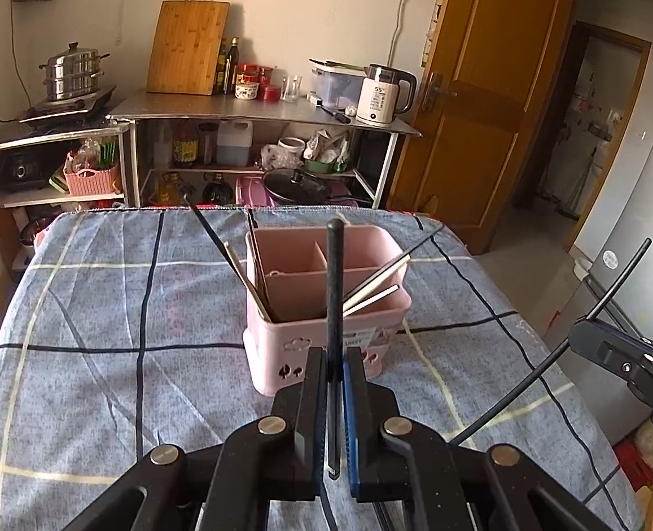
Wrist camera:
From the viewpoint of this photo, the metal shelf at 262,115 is 116cm away.
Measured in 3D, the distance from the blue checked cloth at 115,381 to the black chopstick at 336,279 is 32cm.
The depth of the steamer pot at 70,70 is 88cm.
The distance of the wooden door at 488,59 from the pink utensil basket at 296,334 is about 158cm.
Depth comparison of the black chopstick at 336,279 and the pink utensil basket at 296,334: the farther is the pink utensil basket.
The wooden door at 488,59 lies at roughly 125cm from the camera.
